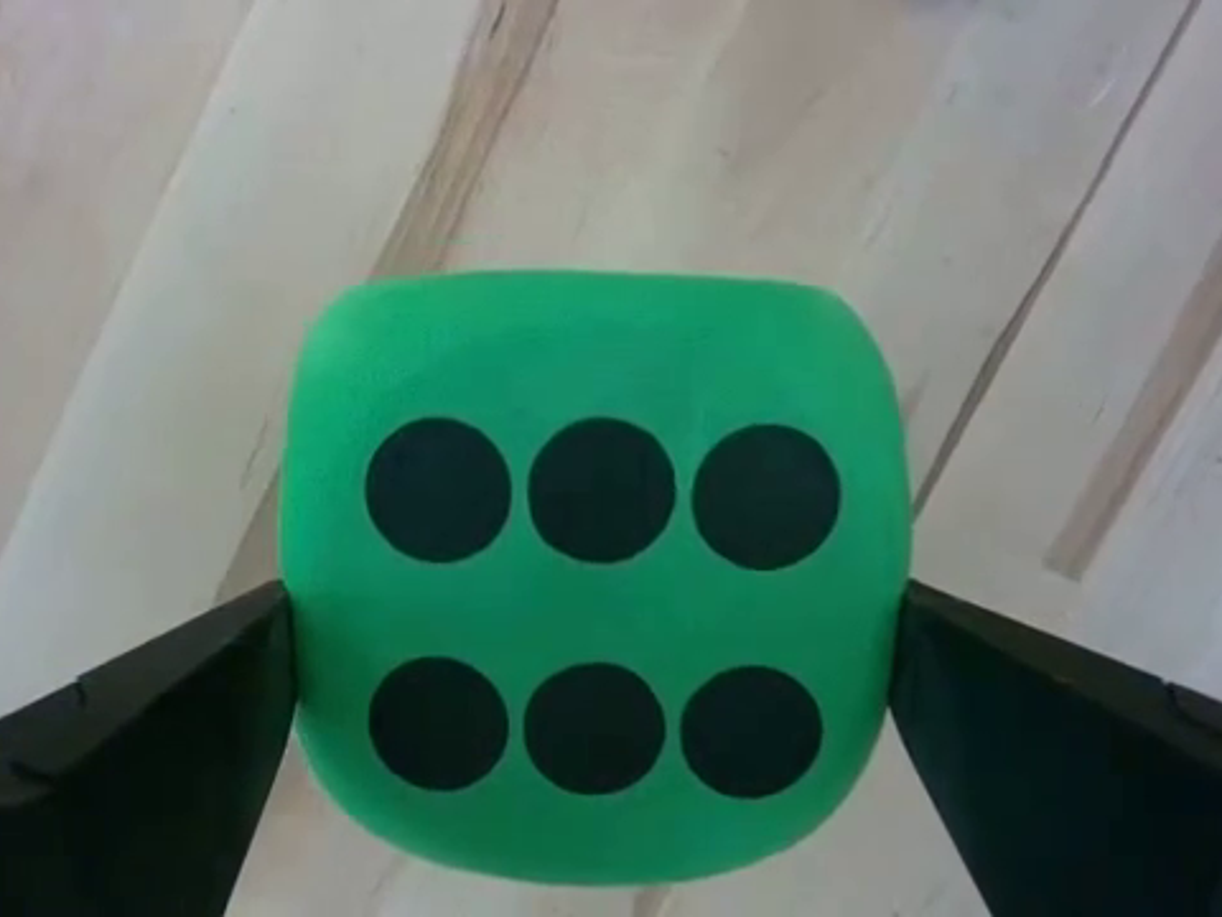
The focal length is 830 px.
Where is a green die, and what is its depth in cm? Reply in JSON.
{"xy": [594, 497], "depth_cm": 9.5}
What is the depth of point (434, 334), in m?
0.095
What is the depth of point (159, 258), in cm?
16.7
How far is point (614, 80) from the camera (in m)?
0.169
